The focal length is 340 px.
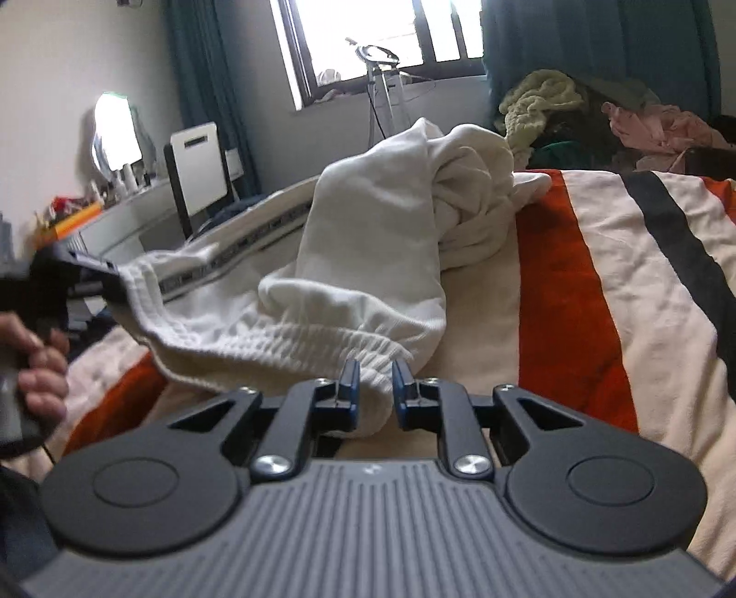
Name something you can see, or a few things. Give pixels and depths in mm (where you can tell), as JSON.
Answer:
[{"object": "striped blanket", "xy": [644, 284], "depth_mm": 301}, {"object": "ribbed elastic waistband", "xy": [295, 339]}]

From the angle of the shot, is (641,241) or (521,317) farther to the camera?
(641,241)

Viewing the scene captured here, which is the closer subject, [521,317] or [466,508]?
[466,508]

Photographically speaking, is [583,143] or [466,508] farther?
[583,143]

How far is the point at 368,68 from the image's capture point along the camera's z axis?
1.28 metres

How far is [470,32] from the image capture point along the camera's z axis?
4.434 feet

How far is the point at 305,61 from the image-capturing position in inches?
64.81

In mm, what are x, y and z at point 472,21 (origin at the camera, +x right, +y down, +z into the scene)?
(499, -1353, 1310)

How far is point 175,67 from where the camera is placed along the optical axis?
1600mm

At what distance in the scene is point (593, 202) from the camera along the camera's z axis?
18.34 inches

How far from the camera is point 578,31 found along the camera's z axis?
3.398 ft

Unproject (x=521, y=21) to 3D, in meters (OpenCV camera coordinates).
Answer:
(0.663, -1.197, 1.093)

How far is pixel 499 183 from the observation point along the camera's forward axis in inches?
16.84

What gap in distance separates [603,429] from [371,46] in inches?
64.68

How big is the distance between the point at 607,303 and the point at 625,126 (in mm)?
1117

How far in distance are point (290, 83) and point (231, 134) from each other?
45.2 cm

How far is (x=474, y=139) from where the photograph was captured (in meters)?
0.40

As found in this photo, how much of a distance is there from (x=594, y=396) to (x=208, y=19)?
2343 millimetres
